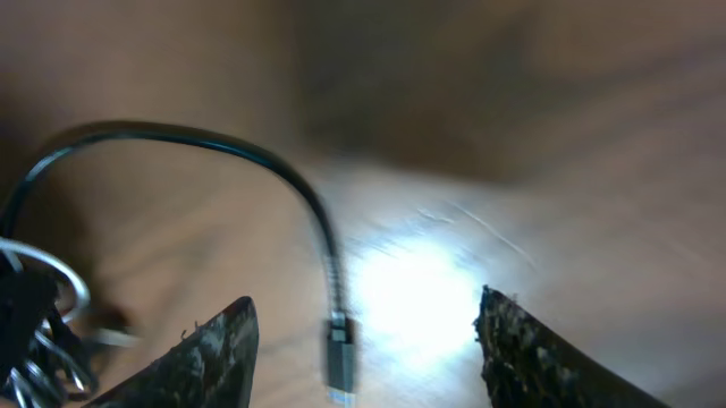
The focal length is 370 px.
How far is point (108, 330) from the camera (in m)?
0.188
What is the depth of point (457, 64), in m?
0.135
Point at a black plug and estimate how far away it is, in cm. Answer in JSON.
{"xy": [342, 367], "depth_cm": 17.3}
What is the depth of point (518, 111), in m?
0.136
